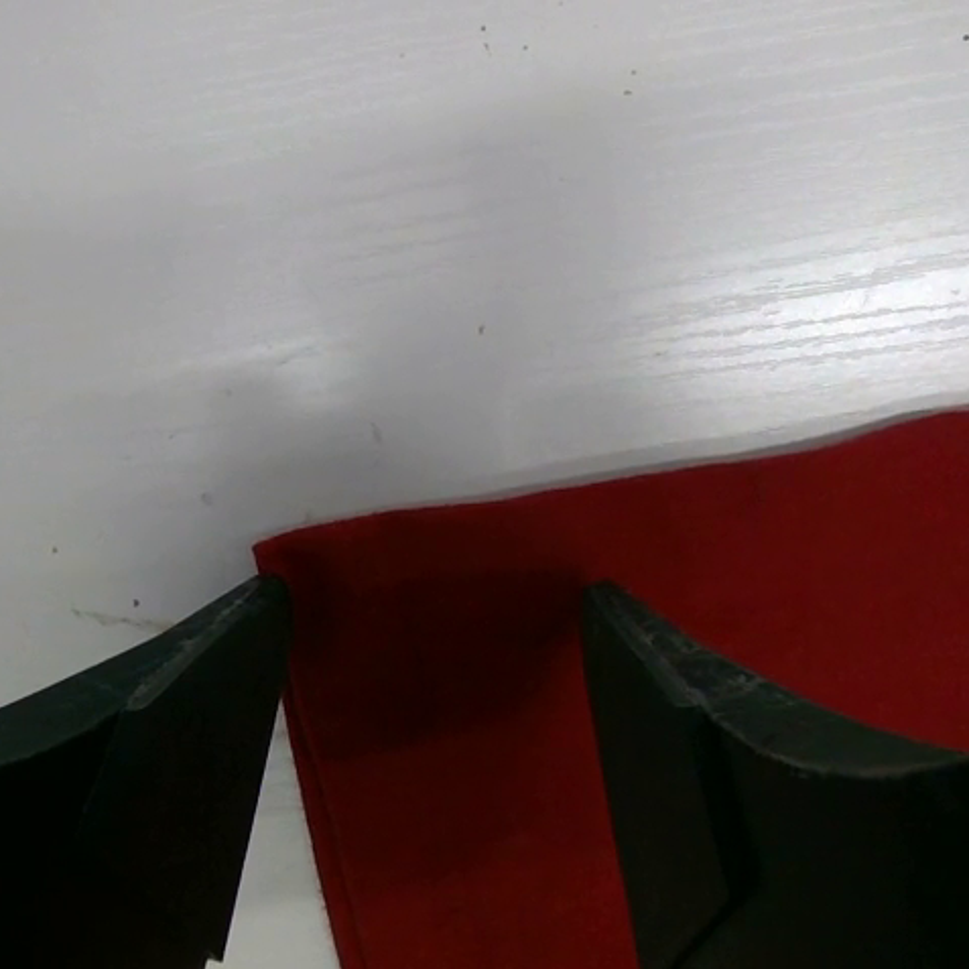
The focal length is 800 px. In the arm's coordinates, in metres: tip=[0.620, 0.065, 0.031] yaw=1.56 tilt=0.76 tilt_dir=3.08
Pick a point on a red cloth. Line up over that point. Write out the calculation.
Red cloth: pixel (907, 573)
Where the gripper would land: (427, 576)
Gap right in the image ≈ 0.097 m
Gap up in the image ≈ 0.000 m
Image right, in the arm's axes = (cos(yaw), sin(yaw)) = (cos(1.56), sin(1.56)) = (0.011, 1.000)
Image up, in the arm's axes = (-sin(yaw), cos(yaw)) = (-1.000, 0.011)
Move = gap right × image right + gap up × image up = 0.097 × (0.011, 1.000) + 0.000 × (-1.000, 0.011) = (0.001, 0.097) m
New position = tip + move = (0.620, 0.065) + (0.001, 0.097) = (0.621, 0.162) m
Length of the move = √(0.001² + 0.097²) = 0.097 m
Lined up before the move (within 0.02 m)? 0.097 ≥ 0.02, so no
